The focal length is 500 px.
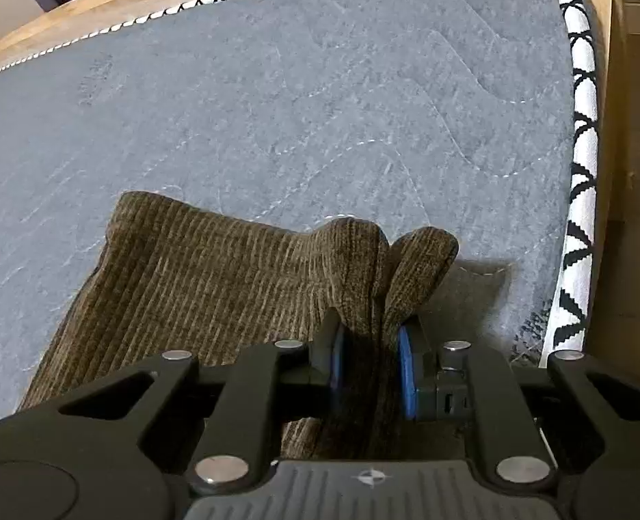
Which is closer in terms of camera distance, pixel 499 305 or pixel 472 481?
pixel 472 481

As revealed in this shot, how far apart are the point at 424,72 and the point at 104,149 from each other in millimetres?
296

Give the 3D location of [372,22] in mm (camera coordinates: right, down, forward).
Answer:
(36, -171, 344)

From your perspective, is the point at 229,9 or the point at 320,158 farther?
the point at 229,9

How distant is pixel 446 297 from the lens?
0.210 meters

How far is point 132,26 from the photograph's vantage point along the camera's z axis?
59.4 cm

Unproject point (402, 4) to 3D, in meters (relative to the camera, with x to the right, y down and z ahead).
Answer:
(0.058, -0.185, 0.339)

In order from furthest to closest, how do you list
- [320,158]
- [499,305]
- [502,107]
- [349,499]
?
[320,158] > [502,107] > [499,305] > [349,499]

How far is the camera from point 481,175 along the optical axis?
0.766 ft

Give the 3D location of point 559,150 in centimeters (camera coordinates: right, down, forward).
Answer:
(11.2, -5.0, 21.9)

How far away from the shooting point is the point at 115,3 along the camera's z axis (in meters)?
0.596

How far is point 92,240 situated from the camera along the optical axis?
363 mm

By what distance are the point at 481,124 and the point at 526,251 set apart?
8.1 centimetres

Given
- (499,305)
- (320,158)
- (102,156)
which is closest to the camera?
(499,305)

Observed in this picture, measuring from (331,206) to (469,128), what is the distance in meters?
0.083

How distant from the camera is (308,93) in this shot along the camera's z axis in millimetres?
331

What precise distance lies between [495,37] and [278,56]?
0.560ft

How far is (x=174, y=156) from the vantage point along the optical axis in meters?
0.366

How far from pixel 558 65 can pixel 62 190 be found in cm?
41.8

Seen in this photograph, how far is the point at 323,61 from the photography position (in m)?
0.343

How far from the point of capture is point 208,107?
0.382 m

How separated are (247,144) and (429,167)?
0.133 m

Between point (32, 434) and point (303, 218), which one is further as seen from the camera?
point (303, 218)
